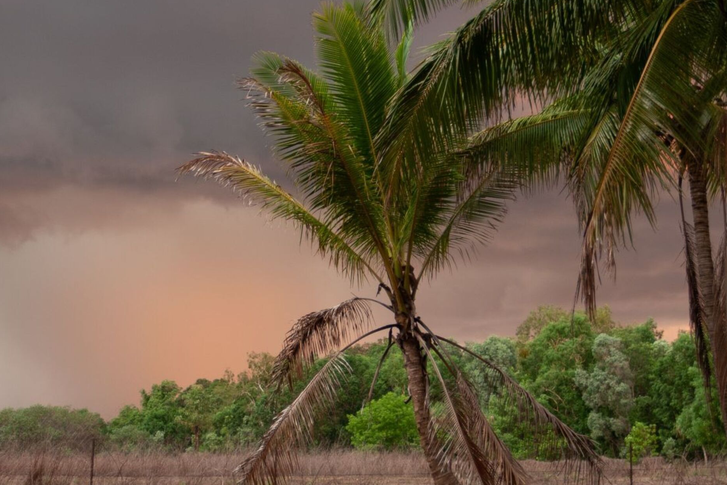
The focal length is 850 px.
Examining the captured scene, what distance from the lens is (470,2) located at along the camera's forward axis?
1217 centimetres

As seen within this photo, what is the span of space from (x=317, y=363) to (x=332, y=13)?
1861cm

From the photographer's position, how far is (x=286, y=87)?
11.6 metres

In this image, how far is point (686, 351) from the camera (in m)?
30.7

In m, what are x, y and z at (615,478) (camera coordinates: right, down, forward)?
(5.36, 5.05, 19.29)

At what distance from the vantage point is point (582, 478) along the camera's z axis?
1839cm

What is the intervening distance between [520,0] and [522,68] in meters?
0.68

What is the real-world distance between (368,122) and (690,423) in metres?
20.6

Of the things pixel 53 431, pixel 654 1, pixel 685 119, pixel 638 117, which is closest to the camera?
pixel 638 117

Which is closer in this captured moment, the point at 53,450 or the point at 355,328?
the point at 355,328

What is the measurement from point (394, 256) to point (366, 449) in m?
12.4

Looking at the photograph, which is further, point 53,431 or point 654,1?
point 53,431

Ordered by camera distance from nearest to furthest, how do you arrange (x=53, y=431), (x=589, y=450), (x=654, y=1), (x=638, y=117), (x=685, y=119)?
1. (x=638, y=117)
2. (x=685, y=119)
3. (x=654, y=1)
4. (x=589, y=450)
5. (x=53, y=431)

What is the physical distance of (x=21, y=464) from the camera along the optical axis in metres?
14.8

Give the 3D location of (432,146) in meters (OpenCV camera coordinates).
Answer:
(0.76, -1.08, 9.68)

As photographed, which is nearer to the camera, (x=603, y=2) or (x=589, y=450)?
(x=603, y=2)

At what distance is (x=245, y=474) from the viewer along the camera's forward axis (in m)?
9.78

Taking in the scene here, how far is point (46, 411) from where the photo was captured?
37.8 metres

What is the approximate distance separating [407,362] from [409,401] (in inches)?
178

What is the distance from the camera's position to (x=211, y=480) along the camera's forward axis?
16628 mm

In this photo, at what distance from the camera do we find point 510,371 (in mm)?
34759

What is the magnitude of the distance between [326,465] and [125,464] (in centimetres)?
411

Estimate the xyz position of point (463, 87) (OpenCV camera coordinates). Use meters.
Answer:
(1.03, -1.62, 9.03)
